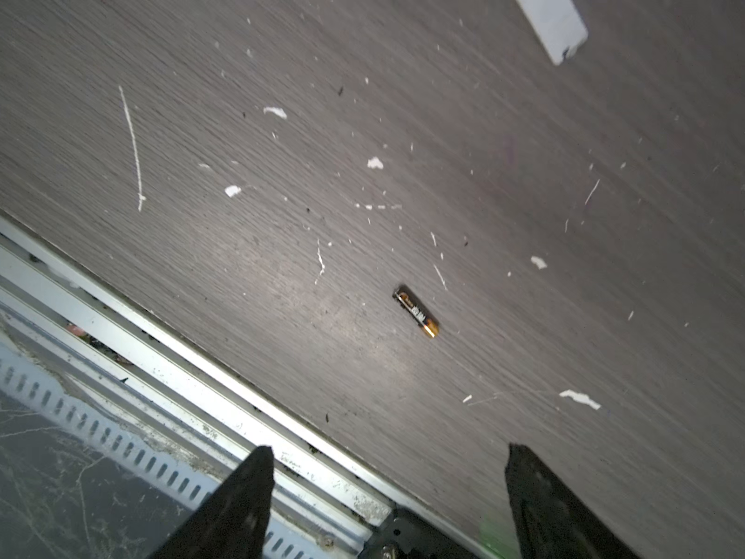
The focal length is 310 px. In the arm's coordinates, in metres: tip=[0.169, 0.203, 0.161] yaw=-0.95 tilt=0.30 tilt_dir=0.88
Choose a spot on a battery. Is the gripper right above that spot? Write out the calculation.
Battery: at (402, 294)
Going straight down, the gripper lands at: (405, 316)
Error right in the picture: about -0.002 m
Error up in the picture: about 0.018 m
Picture right, in the arm's axes = (cos(yaw), sin(yaw)) = (cos(-0.95), sin(-0.95)) = (0.582, -0.813)
Picture up, in the arm's axes = (-sin(yaw), cos(yaw)) = (0.813, 0.582)
Move = error right * picture right + error up * picture up = -0.002 * (0.582, -0.813) + 0.018 * (0.813, 0.582) = (0.013, 0.012) m
New position = tip + move = (0.169, 0.203) + (0.013, 0.012) = (0.182, 0.215) m
Distance to move = sqrt(0.013^2 + 0.012^2) = 0.018 m
Lined up (within 0.02 m)? 0.018 < 0.02, so yes
